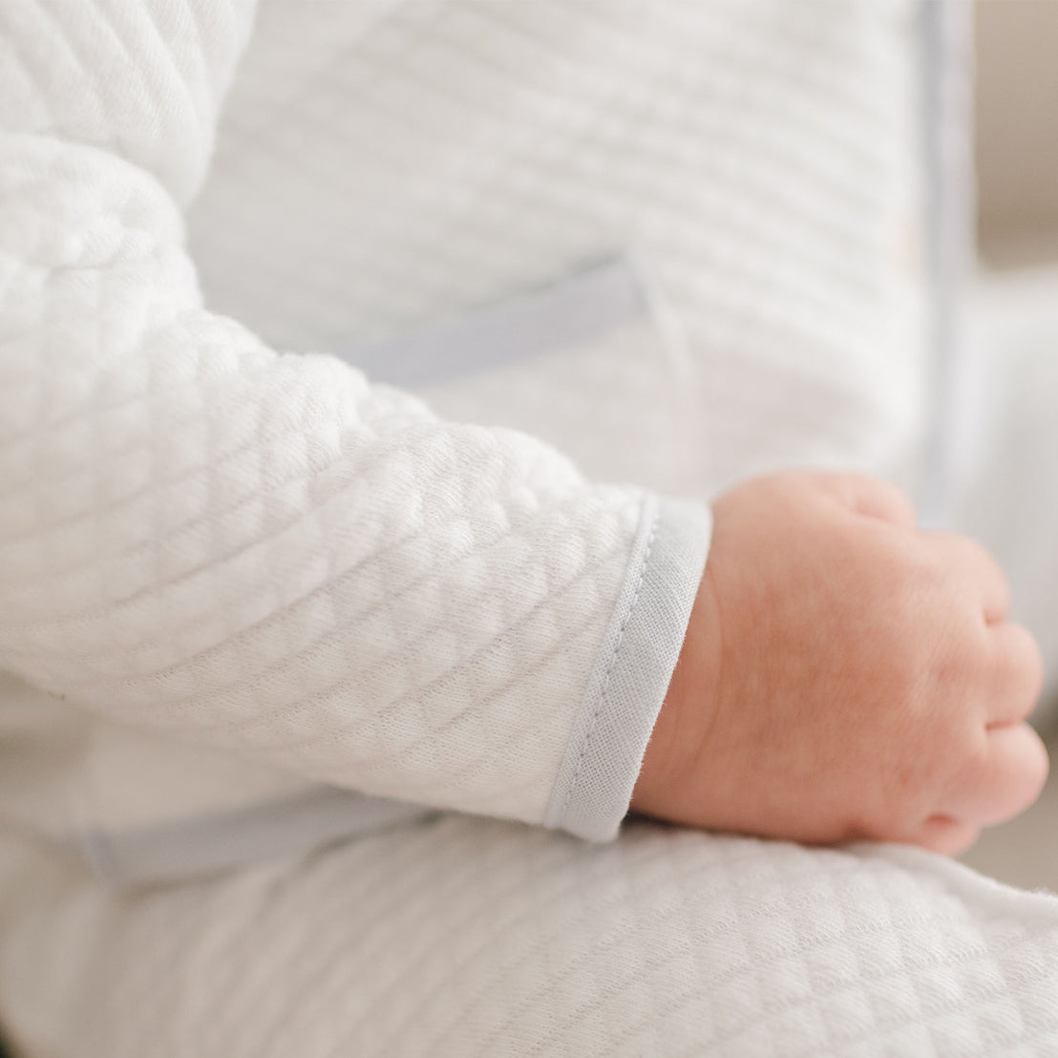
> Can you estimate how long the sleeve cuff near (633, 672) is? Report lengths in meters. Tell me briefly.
Maybe 0.053 m.
